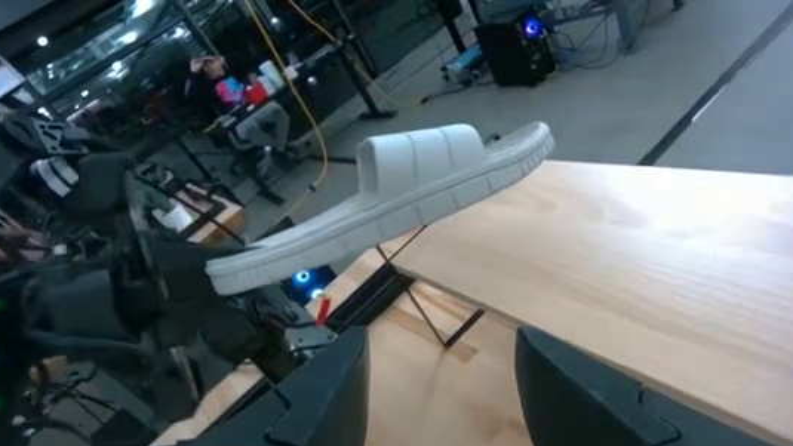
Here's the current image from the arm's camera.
* **the plank at pixel (x=698, y=273) separation from fingertips (meters):** 0.282
